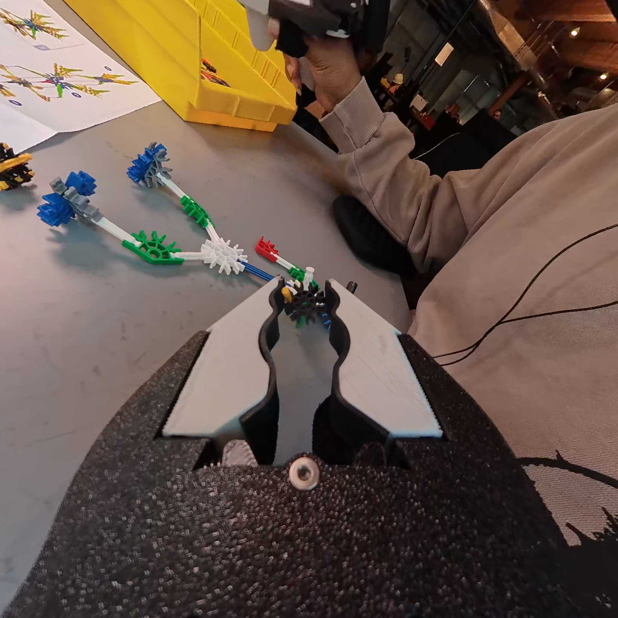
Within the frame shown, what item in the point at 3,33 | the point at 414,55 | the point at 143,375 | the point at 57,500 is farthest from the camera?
the point at 414,55

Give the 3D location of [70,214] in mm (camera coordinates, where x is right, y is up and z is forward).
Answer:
(-153, 61, 166)

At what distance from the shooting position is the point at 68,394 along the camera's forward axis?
0.12 meters

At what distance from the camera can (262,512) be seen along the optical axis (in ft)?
0.15

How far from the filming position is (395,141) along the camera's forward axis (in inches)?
14.97

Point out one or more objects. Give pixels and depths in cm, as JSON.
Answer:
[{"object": "smooth grey tabletop", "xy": [100, 351], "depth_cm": 13.9}, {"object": "grey table", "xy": [83, 334], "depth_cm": 13.9}, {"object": "black spoked plastic connector wheel", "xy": [305, 302], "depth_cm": 14.0}]

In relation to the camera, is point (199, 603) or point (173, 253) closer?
point (199, 603)

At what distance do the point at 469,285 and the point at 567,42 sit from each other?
7621 millimetres

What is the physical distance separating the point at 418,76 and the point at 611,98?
314.3 centimetres

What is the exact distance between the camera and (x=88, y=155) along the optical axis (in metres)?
0.21

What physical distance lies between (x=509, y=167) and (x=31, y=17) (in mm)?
550

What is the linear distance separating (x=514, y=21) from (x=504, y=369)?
23.944 feet

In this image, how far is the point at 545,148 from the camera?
29.0 cm

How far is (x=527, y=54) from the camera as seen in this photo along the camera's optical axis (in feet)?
15.29

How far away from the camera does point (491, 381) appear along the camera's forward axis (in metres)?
0.22

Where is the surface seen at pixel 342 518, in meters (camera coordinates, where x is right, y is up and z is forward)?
(0.006, -0.037, 0.046)

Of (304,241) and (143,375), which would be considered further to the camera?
(304,241)

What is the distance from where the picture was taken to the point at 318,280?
281mm
